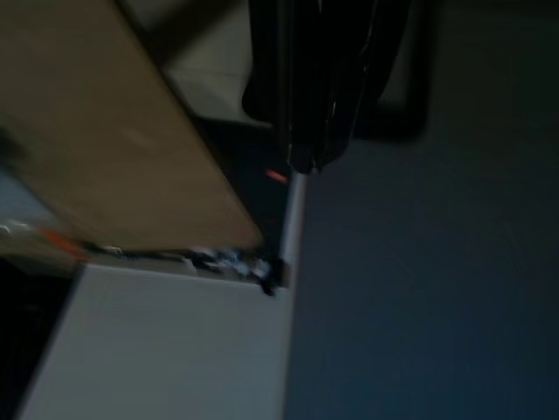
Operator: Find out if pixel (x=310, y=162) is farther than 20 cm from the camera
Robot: Nope
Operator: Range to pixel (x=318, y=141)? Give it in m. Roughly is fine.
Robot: 0.09 m
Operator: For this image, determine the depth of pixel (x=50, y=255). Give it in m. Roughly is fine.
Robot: 0.83 m
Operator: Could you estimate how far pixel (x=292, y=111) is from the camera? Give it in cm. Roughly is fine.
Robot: 8 cm
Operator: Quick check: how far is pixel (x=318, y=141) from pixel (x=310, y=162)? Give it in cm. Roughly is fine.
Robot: 1 cm
